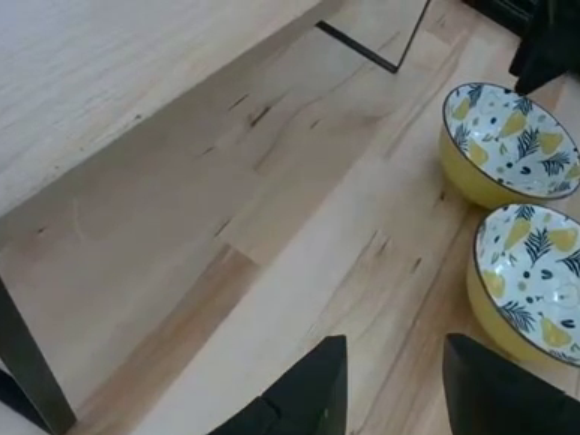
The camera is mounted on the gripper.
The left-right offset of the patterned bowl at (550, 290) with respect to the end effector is 13 centimeters to the right.
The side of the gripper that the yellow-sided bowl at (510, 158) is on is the right.
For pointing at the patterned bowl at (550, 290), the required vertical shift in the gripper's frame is down.
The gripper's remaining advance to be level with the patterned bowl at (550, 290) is 24 centimeters.
